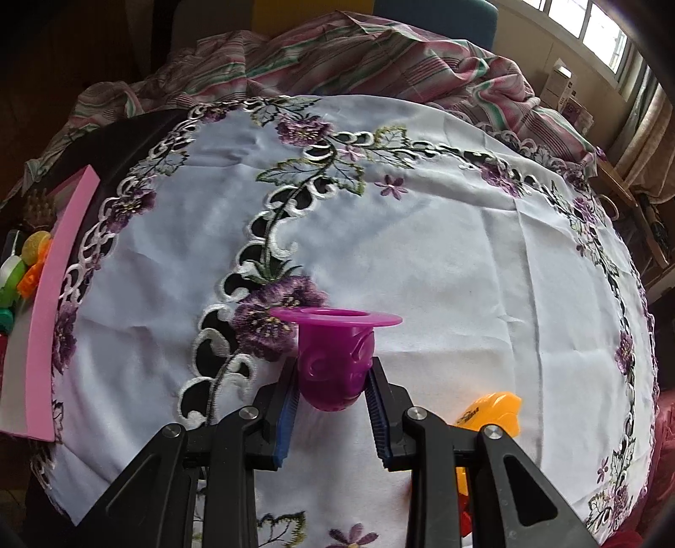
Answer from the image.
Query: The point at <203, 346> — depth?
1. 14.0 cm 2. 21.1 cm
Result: 1. 14.0 cm
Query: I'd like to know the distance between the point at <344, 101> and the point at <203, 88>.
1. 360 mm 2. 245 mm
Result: 1. 360 mm
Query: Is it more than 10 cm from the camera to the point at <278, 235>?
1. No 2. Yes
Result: 2. Yes
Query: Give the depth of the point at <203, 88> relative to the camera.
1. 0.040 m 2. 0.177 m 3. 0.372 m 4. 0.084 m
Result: 3. 0.372 m
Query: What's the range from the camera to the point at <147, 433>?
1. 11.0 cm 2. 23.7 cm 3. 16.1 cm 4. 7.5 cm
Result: 1. 11.0 cm
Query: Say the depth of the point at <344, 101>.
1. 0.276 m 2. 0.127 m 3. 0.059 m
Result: 1. 0.276 m
